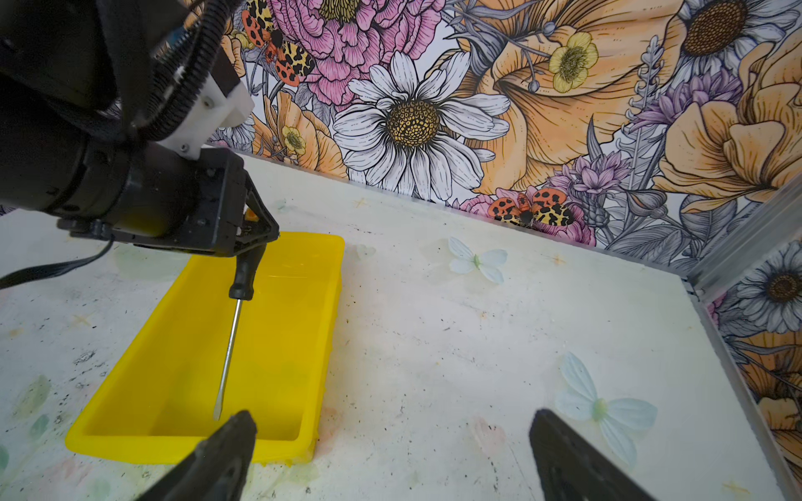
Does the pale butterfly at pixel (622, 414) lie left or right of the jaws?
right
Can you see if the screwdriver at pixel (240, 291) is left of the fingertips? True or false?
true
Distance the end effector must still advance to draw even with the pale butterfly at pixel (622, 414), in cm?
14.8 cm
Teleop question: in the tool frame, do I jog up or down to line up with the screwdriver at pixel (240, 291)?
down
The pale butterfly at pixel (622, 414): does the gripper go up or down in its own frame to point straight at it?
down
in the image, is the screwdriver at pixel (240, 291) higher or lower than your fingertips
higher
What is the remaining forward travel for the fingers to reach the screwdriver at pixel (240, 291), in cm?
16.1 cm
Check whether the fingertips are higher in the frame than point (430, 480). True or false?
true
